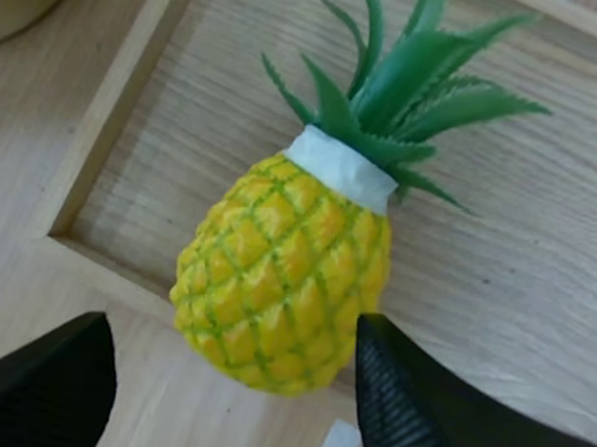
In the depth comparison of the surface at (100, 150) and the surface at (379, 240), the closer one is the surface at (379, 240).
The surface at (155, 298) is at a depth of 17.7 centimetres.
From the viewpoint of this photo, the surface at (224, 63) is 19.2 centimetres away.
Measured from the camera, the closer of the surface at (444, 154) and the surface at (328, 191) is the surface at (328, 191).
